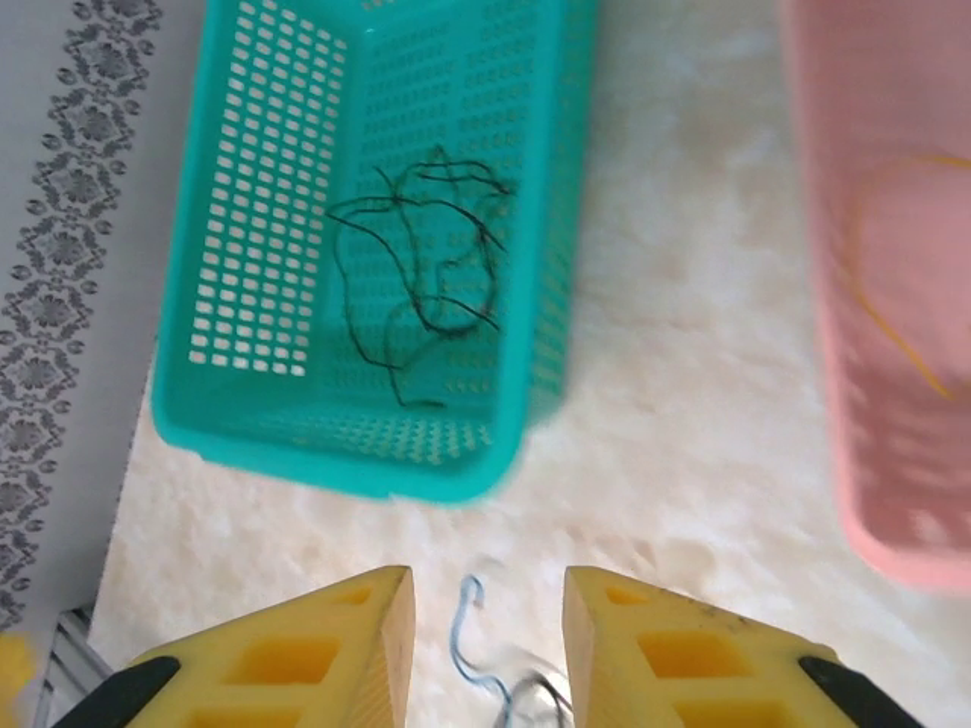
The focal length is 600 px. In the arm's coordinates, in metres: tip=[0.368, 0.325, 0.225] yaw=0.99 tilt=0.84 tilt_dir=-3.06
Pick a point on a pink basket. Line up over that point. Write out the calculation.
Pink basket: at (882, 67)
Where the gripper would land: (753, 517)
Gap right in the image: about 0.068 m
Gap up in the image: about 0.193 m
Image right, in the arm's axes = (cos(yaw), sin(yaw)) = (cos(0.99), sin(0.99)) = (0.549, 0.836)
Image up, in the arm's axes = (-sin(yaw), cos(yaw)) = (-0.836, 0.549)
Move = gap right * image right + gap up * image up = 0.068 * (0.549, 0.836) + 0.193 * (-0.836, 0.549) = (-0.124, 0.163) m
Target = tip + move = (0.368, 0.325) + (-0.124, 0.163) = (0.244, 0.488) m
Length of the move = sqrt((-0.124)^2 + 0.163^2) = 0.205 m
Lined up to begin with (within 0.02 m)? 0.205 >= 0.02, so no
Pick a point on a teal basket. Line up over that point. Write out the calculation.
Teal basket: at (322, 94)
Where the gripper would land: (753, 517)
Gap right in the image: about -0.260 m
Gap up in the image: about 0.291 m
Image right, in the arm's axes = (cos(yaw), sin(yaw)) = (cos(0.99), sin(0.99)) = (0.549, 0.836)
Image up, in the arm's axes = (-sin(yaw), cos(yaw)) = (-0.836, 0.549)
Move = gap right * image right + gap up * image up = -0.260 * (0.549, 0.836) + 0.291 * (-0.836, 0.549) = (-0.386, -0.058) m
Target = tip + move = (0.368, 0.325) + (-0.386, -0.058) = (-0.018, 0.267) m
Length of the move = sqrt((-0.386)^2 + (-0.058)^2) = 0.390 m
Lined up to begin with (within 0.02 m)? 0.390 >= 0.02, so no
